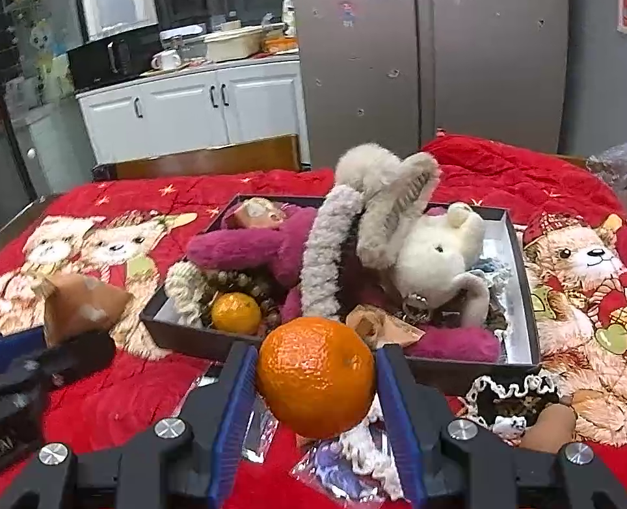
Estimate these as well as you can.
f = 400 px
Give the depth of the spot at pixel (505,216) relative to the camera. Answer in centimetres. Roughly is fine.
39 cm.

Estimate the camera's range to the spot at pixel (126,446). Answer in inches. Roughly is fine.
3 in.

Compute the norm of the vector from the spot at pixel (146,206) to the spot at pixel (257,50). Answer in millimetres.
1506 mm.

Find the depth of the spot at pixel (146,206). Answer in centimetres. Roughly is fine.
56 cm.

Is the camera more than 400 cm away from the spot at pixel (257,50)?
No.

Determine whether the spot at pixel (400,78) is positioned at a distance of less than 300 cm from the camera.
Yes.

